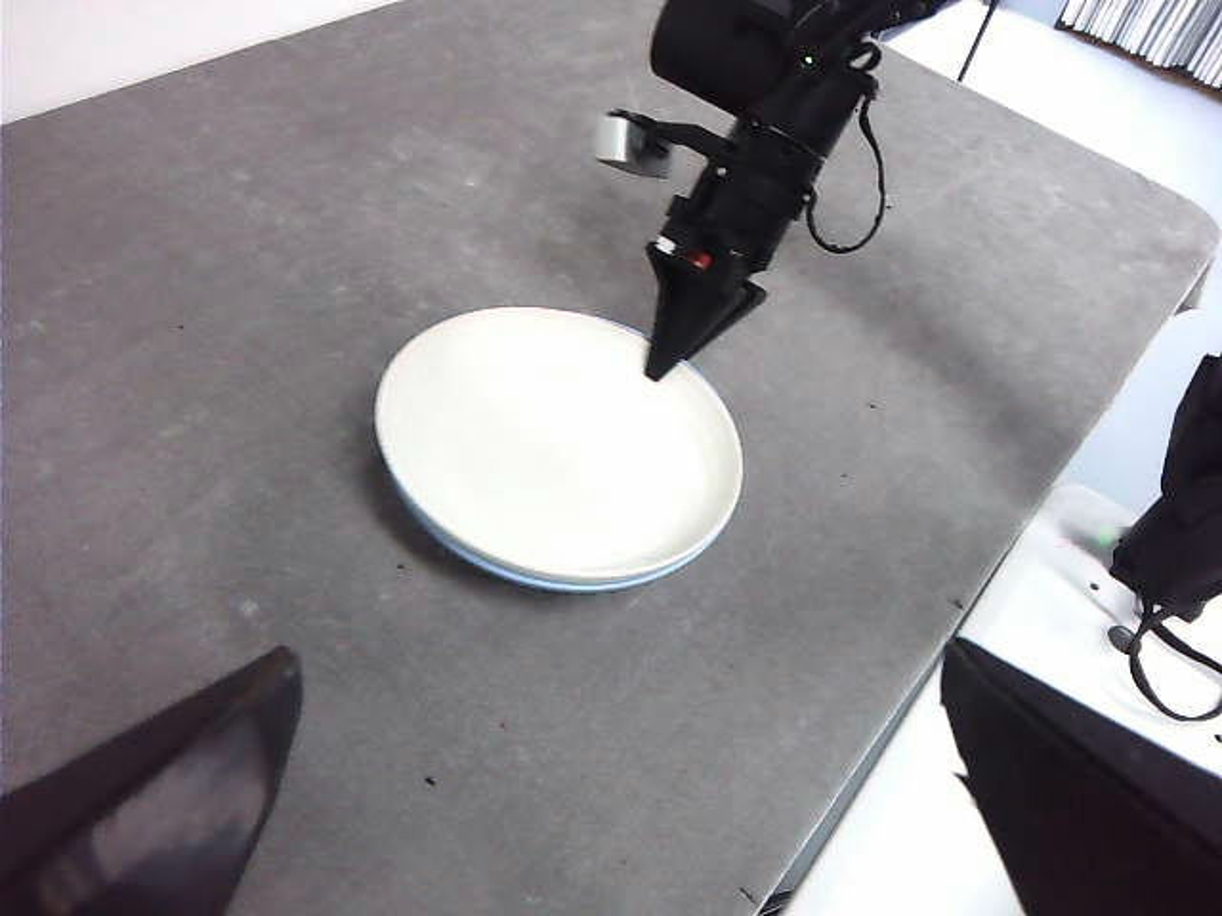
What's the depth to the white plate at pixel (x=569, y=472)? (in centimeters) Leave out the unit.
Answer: 51.8
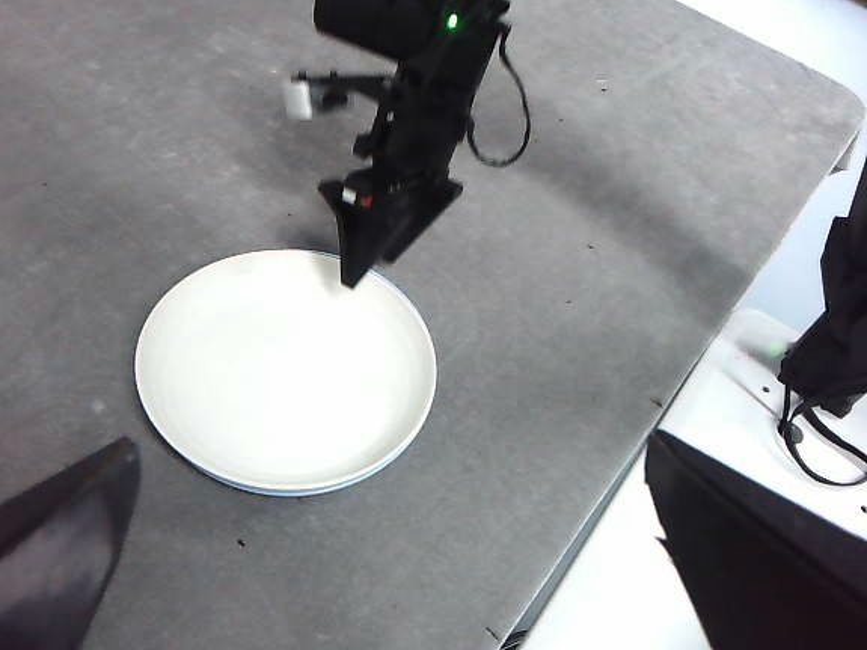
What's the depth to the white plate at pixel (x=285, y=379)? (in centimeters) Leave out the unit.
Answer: 49.0
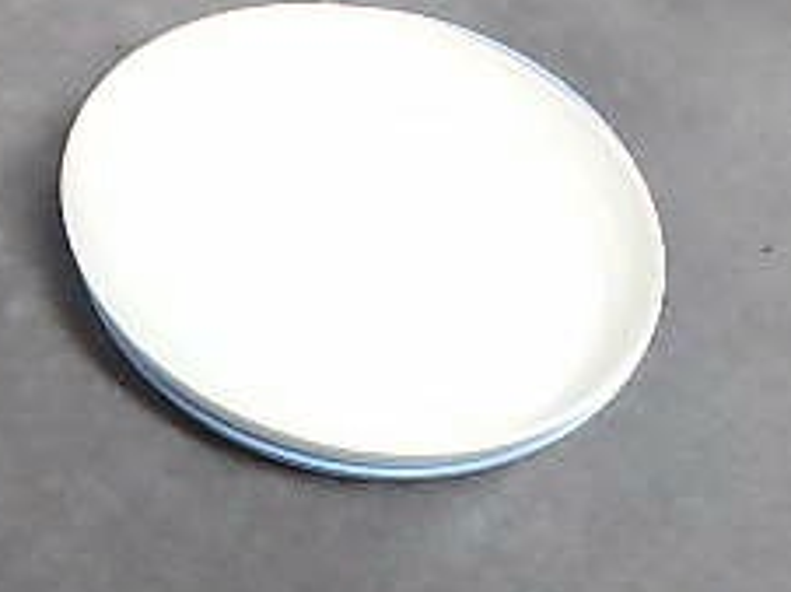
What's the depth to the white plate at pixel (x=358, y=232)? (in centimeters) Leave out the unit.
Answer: 54.6
